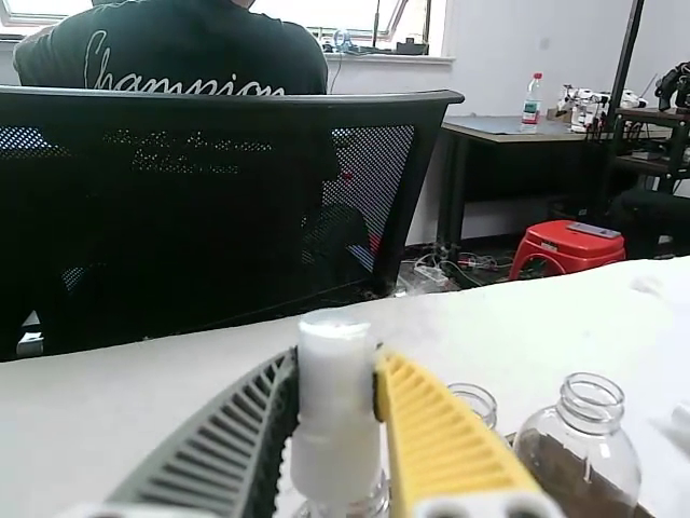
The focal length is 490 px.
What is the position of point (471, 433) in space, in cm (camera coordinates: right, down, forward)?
(2.4, 3.3, 9.3)

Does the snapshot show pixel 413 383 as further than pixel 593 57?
No

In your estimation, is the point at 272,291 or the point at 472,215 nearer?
the point at 272,291

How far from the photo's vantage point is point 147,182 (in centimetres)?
45.0

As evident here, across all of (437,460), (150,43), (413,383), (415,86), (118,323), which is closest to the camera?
(437,460)

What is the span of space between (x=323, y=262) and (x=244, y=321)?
12.1 cm

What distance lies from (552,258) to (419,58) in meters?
1.101

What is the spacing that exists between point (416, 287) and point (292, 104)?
1.890 meters

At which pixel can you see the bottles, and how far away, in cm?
[582,447], 16.2 cm

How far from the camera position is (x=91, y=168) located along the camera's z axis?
0.428 metres

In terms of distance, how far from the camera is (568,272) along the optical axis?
156.6 centimetres

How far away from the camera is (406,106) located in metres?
0.462

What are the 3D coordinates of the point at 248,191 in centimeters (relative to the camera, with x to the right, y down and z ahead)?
(-9.8, -6.9, 48.6)

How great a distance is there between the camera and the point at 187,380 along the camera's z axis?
13.24 inches

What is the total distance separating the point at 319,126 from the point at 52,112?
8.41 inches

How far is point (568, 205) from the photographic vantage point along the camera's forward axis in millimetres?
2384

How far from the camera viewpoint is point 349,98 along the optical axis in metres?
0.432

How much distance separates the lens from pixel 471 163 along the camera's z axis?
2.280 meters
